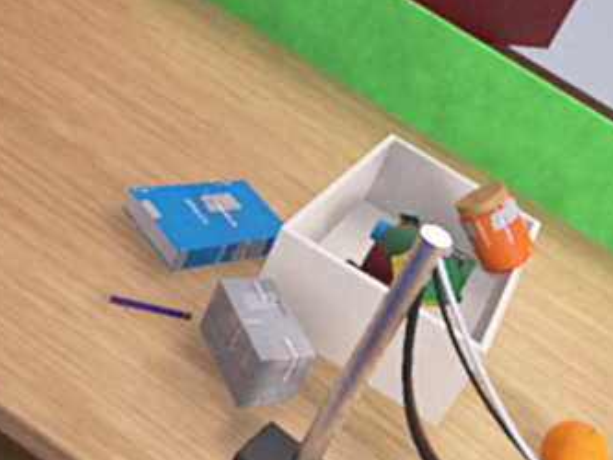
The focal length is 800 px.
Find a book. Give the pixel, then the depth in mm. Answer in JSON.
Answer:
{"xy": [203, 221], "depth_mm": 998}

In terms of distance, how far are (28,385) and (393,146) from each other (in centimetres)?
63.9

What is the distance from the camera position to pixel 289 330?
830 millimetres

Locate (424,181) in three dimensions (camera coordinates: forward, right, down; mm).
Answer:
(1196, 178, -74)

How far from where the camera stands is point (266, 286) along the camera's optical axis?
0.875 meters

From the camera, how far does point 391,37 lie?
1.534 m

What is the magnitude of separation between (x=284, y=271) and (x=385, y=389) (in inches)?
6.98

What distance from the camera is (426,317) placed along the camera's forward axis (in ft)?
2.787

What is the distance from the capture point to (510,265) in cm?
100.6

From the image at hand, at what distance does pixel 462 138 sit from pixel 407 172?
0.380 m

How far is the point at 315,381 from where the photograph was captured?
888 millimetres

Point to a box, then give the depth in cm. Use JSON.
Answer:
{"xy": [256, 341], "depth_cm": 79.9}

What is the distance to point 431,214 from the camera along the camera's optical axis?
1212 mm

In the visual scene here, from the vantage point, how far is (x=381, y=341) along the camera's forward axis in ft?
2.146

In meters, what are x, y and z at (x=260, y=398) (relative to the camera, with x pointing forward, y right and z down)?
(0.822, -0.045, 0.170)

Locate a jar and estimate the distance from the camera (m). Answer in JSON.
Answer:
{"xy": [496, 229], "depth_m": 0.994}
